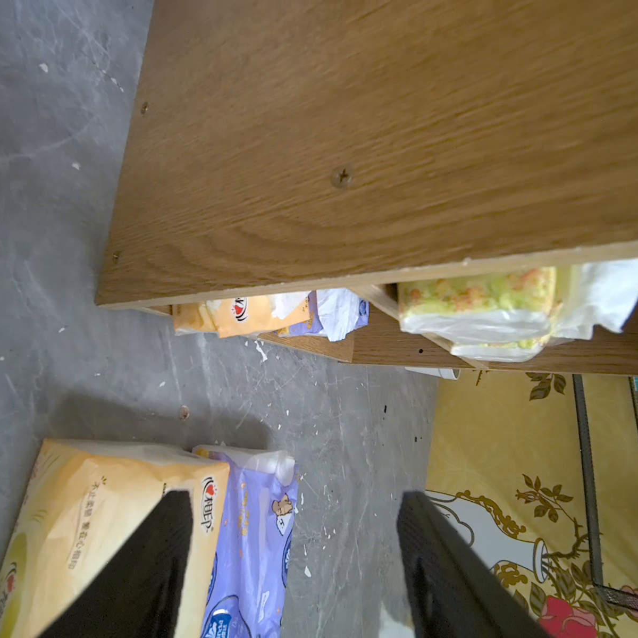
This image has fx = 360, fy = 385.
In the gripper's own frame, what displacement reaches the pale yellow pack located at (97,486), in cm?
left 9.0cm, down 5.5cm, forward 5.1cm
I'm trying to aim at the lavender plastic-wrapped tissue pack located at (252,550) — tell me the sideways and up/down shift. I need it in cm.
left 2.5cm, down 15.9cm
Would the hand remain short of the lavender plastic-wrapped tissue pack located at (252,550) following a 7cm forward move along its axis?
yes
